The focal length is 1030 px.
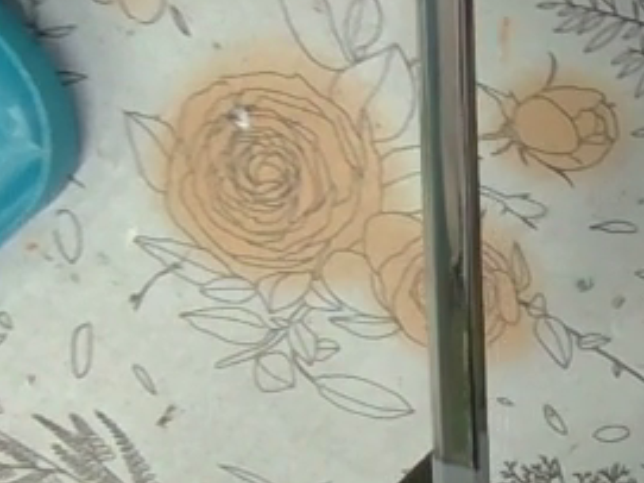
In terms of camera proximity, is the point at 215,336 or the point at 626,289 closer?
the point at 626,289

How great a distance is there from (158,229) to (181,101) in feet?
0.09

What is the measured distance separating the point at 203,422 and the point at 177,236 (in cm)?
4.1

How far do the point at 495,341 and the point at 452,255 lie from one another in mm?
110

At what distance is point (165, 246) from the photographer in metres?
0.22

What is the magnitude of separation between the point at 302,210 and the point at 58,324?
0.191 feet

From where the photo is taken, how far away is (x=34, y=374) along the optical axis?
0.765 feet

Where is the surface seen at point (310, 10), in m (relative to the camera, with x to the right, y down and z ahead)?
(-0.001, -0.041, 0.194)

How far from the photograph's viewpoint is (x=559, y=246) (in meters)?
0.20

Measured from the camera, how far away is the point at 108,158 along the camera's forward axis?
0.21m

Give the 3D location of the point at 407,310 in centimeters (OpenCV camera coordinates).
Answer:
(1.7, 1.4, 20.8)

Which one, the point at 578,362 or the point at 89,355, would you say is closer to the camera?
the point at 578,362

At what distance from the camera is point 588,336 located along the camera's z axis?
0.20 m

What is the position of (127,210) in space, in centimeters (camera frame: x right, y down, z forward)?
(-3.6, -0.5, 21.5)

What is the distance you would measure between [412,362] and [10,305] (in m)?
0.08

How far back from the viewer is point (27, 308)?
22.8 centimetres

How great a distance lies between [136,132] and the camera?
8.26 inches

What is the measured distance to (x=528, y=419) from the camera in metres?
0.21

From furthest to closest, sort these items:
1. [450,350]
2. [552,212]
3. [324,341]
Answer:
1. [324,341]
2. [552,212]
3. [450,350]

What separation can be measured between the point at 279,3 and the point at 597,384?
94 mm

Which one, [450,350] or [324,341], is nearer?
[450,350]

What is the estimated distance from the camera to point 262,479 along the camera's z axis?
22.9cm

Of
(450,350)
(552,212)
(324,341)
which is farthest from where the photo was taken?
(324,341)
